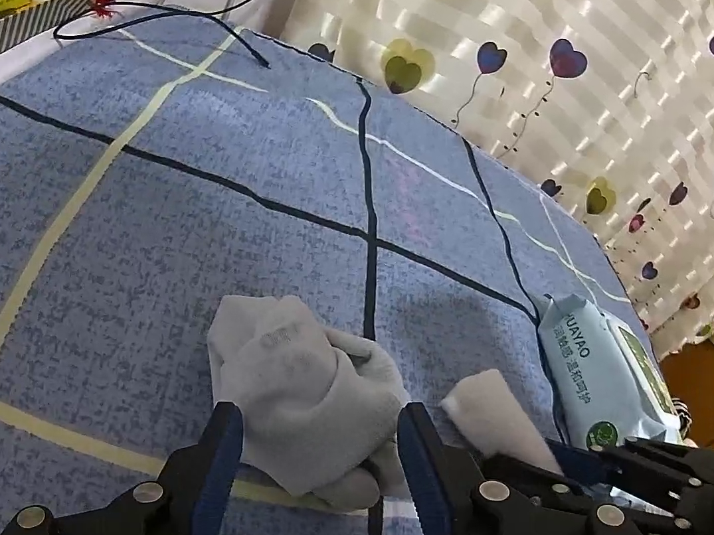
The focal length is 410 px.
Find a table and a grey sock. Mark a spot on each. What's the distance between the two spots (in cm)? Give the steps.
Table: pixel (52, 296), depth ≈ 13.9 cm
Grey sock: pixel (302, 389), depth ≈ 12.4 cm
Difference across the image ≈ 10.5 cm
Depth difference = 13.9 − 12.4 = 1.5 cm
Total distance = √(difference across the image² + depth difference²) = √(10.5² + 1.5²) = 10.6 cm
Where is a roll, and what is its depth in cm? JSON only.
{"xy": [495, 419], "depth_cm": 19.3}
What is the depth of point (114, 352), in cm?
14.1
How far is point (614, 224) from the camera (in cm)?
63.3
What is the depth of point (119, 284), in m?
0.157
